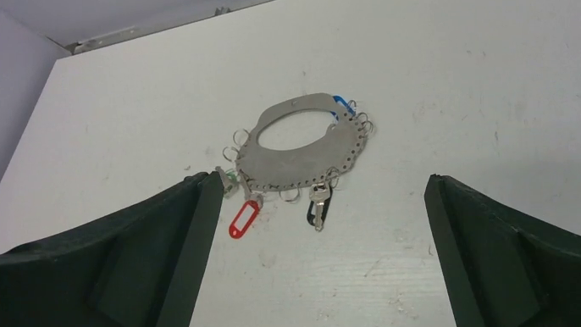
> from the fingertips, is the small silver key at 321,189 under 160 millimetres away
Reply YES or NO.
NO
